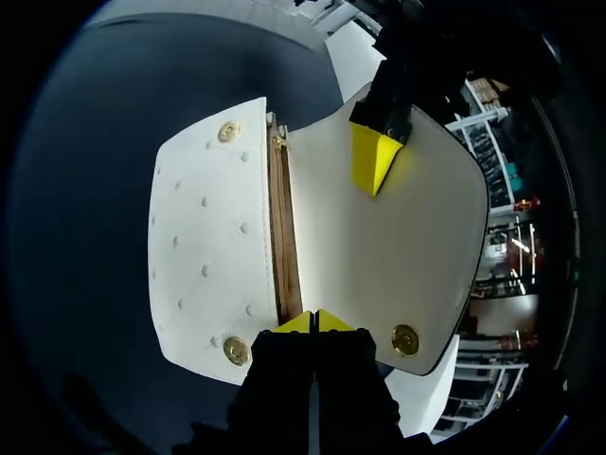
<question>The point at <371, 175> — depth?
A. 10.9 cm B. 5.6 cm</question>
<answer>A</answer>
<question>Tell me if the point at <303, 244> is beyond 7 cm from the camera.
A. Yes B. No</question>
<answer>A</answer>
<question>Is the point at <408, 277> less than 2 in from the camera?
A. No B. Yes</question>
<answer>A</answer>
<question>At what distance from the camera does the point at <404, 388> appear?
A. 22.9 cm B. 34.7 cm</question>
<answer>B</answer>
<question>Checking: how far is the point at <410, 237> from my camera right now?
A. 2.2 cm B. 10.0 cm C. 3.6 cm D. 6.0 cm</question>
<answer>B</answer>
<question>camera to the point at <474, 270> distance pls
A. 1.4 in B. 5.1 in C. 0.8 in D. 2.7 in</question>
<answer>D</answer>
